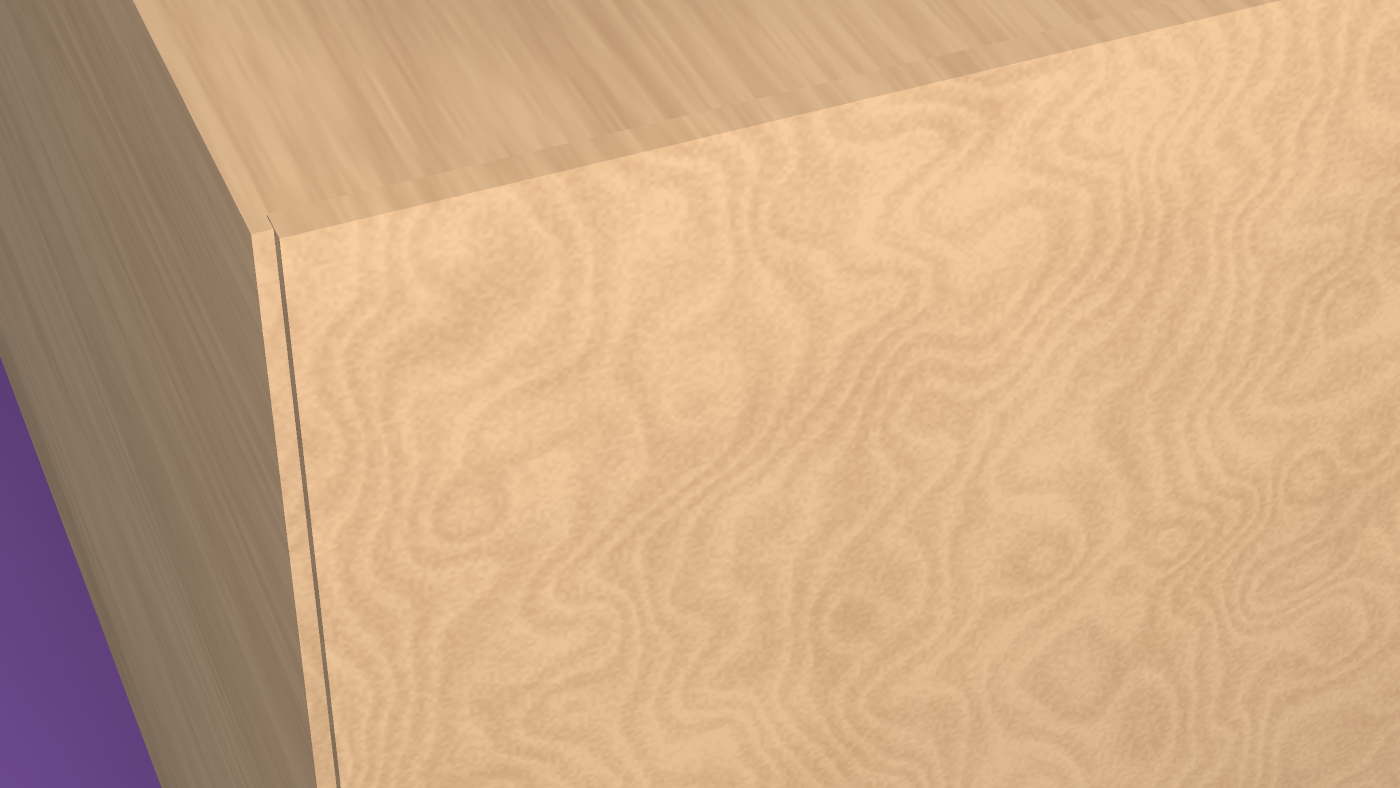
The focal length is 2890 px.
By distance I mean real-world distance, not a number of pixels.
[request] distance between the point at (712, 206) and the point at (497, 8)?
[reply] 5 cm
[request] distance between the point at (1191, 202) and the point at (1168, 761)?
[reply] 15 cm
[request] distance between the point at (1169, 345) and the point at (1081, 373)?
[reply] 2 cm
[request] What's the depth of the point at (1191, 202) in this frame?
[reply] 51 cm
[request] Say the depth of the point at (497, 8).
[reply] 49 cm
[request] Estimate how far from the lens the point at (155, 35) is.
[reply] 48 cm
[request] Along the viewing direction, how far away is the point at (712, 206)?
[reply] 47 cm
